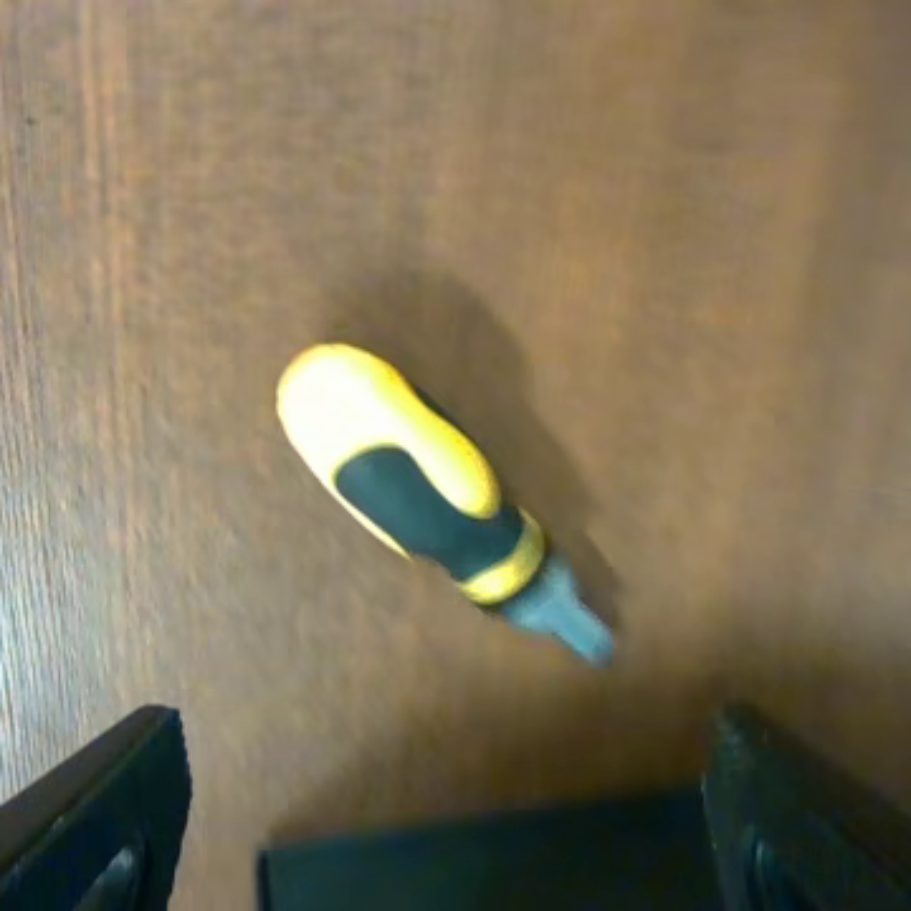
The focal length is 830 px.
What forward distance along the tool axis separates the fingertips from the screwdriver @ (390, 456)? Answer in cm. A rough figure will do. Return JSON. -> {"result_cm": 8}
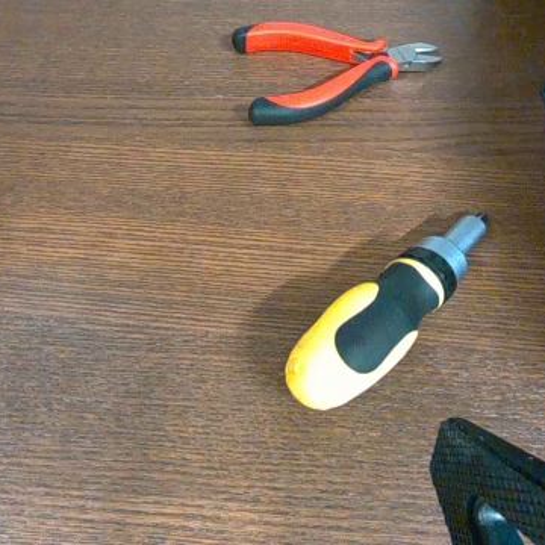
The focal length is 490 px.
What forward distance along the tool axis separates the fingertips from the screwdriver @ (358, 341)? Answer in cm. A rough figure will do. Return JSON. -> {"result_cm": 7}
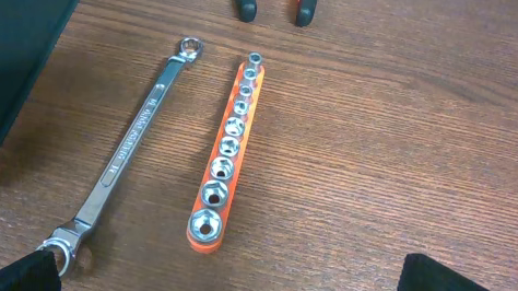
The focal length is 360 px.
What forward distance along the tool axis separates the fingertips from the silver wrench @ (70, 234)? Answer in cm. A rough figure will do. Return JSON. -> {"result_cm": 6}
